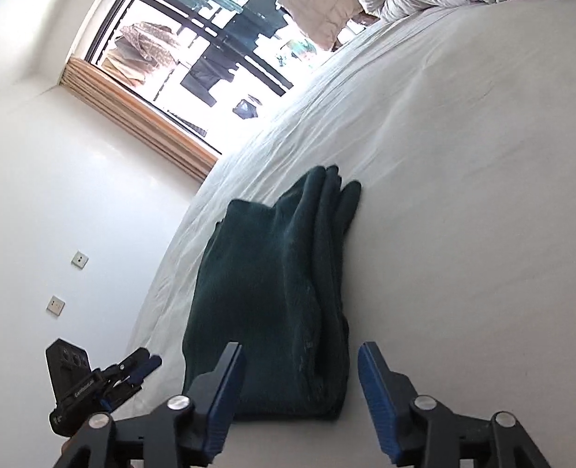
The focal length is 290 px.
Depth reading at point (525,191) in mm? Tell me briefly. Answer: Estimated at 127mm.
Depth reading at point (271,68) in mm? Tell me briefly. Answer: Estimated at 2115mm.
Depth reading at point (327,104) in mm? Tell me briefly. Answer: Estimated at 571mm.
Depth reading at point (466,372) in mm? Tell me briefly. Answer: Estimated at 102mm.
Depth reading at point (100,311) in mm? Tell me briefly. Answer: Estimated at 1284mm.
Depth reading at point (369,134) in mm? Tell me briefly. Answer: Estimated at 328mm.
How far is point (153,207) located from point (271,68) in mm? Tell me briefly. Answer: Roughly 1461mm in a straight line.
Could you estimate how far point (153,207) is from the camera in mm? Tell me briefly. Answer: Around 1971mm.
